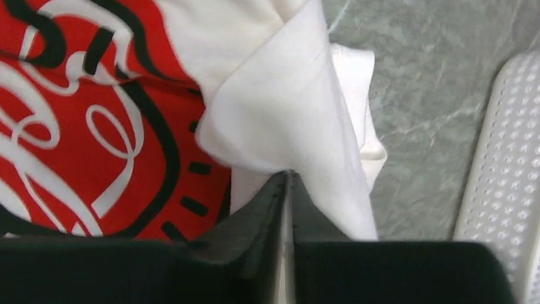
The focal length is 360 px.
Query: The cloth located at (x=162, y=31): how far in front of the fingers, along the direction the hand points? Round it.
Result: Around 4 centimeters to go.
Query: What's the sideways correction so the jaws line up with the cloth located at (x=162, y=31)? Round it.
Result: Around 5 centimeters left.
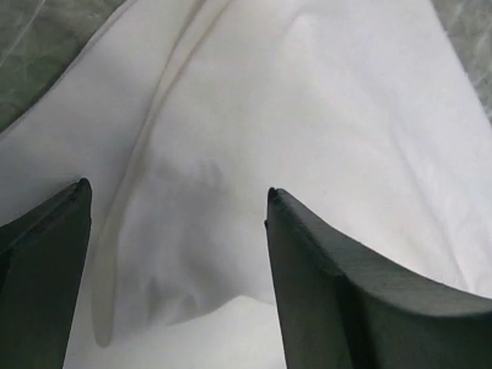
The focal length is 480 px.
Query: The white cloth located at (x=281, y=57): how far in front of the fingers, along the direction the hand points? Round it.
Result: Around 6 centimeters to go.
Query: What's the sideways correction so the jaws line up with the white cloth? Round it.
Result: Around 4 centimeters right.
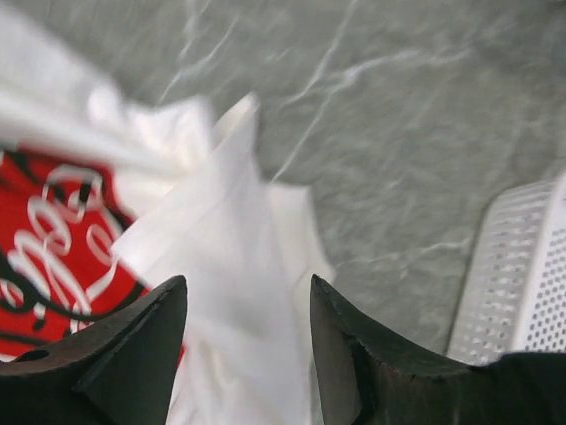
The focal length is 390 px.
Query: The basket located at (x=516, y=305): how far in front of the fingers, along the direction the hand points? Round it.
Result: Around 8 centimeters to go.
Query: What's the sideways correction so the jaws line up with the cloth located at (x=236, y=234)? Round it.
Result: Around 1 centimeter left.
